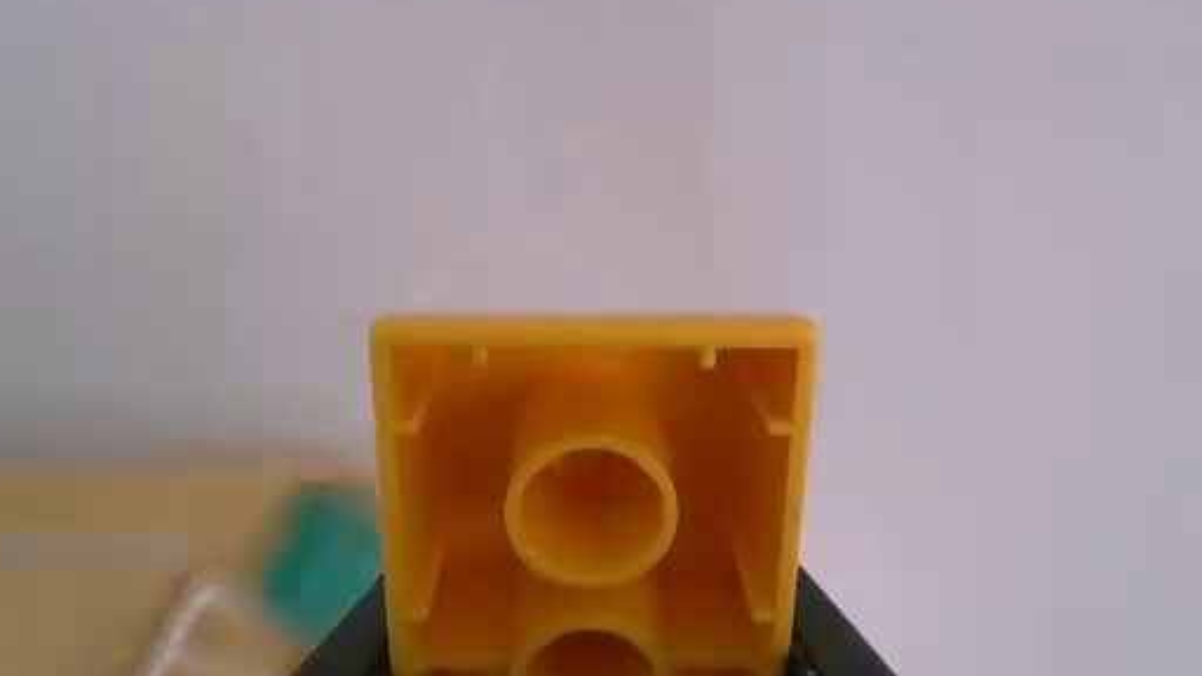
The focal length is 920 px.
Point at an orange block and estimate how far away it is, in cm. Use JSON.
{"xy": [592, 475], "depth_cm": 7.2}
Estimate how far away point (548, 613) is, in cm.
6.8
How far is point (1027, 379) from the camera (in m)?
0.320
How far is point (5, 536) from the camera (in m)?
0.232
